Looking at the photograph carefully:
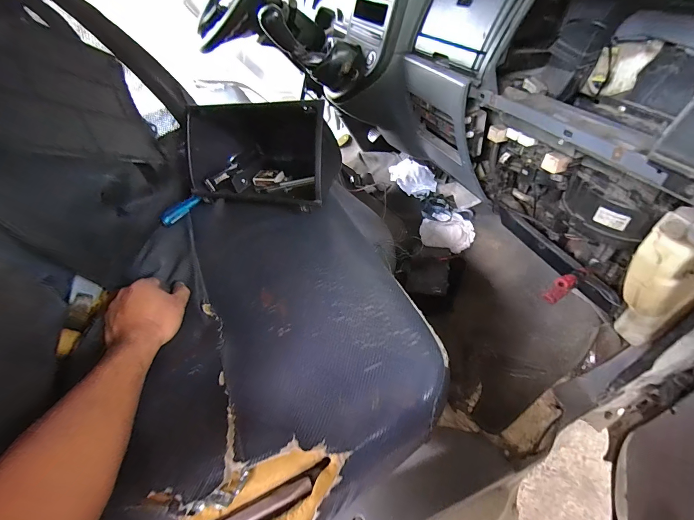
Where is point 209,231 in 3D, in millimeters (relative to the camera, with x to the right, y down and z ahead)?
(-271, -56, 658)

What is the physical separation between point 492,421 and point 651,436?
0.258 m

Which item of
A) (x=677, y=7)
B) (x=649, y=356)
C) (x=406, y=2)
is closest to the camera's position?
(x=677, y=7)

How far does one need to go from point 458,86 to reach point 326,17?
731 mm

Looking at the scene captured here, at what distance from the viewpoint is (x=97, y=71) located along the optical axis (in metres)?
0.758

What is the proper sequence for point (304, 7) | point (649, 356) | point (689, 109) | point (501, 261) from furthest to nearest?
1. point (304, 7)
2. point (501, 261)
3. point (649, 356)
4. point (689, 109)

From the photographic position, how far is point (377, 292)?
0.492 meters

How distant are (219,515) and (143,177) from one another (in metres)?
0.598

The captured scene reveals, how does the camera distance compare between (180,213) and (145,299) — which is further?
(180,213)

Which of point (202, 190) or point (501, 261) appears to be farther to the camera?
point (501, 261)

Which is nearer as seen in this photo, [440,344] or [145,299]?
[440,344]

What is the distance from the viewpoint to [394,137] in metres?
1.037

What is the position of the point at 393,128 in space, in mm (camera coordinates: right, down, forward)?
(136, -387, 984)

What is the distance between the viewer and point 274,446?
0.384 metres

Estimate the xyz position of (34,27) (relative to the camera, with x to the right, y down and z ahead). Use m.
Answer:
(-0.732, -0.546, 0.786)

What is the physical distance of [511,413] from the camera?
2.392ft

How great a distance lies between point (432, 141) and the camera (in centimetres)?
84.6

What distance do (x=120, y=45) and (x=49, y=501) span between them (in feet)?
2.138

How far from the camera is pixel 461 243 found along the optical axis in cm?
103.5

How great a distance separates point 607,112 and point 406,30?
16.48 inches

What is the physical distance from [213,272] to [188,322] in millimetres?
101

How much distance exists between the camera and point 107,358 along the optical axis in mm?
426

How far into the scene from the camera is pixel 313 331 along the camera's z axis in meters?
0.457
